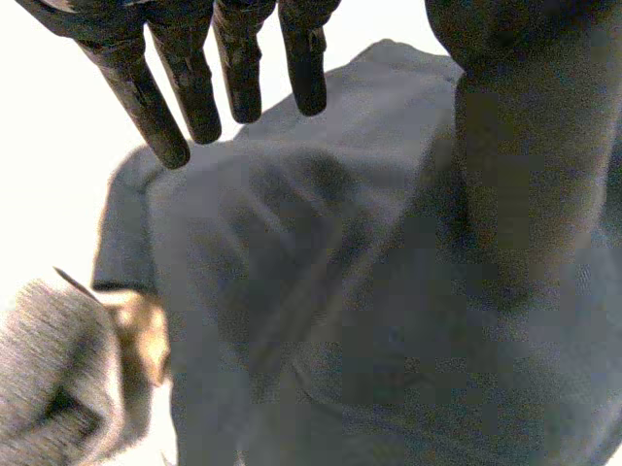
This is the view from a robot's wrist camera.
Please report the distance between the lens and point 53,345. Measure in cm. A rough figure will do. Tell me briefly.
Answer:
About 17 centimetres.
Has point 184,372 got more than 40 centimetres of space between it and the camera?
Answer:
no
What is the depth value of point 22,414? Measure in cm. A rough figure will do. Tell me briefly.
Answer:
Estimated at 17 centimetres.
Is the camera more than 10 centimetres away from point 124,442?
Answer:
yes
